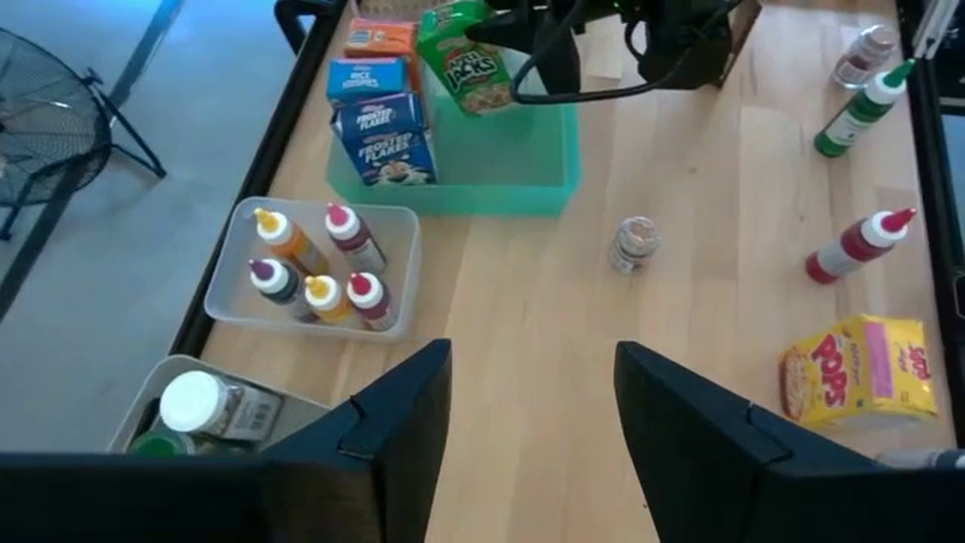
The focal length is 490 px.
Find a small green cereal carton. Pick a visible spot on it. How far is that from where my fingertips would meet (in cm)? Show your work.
Where the fingertips would meet: at (532, 361), depth ≈ 11.0 cm
Small green cereal carton: at (463, 61), depth ≈ 47.1 cm
Ahead = object depth − fingertip depth = 47.1 − 11.0 = 36.1 cm
Right of the fingertips ≈ -3.3 cm
Down from the fingertips ≈ -22.7 cm
Distance = √(ahead² + right² + down²) = √(36.1² + (-3.3)² + (-22.7)²) = 42.8 cm
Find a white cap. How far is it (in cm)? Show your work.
Position in the image: (196, 392)
Edge pixels: (160, 401), (225, 401)
Size in the image = 225 − 160 = 65 px
True size ≈ 4.6 cm
Depth = focal length × true size ÷ size in the image = 490 × 4.6 ÷ 65 = 34.7 cm
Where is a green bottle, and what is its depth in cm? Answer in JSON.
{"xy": [872, 103], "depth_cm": 46.7}
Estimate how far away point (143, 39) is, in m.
1.82
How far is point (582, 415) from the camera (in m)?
0.45
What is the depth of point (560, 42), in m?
0.37
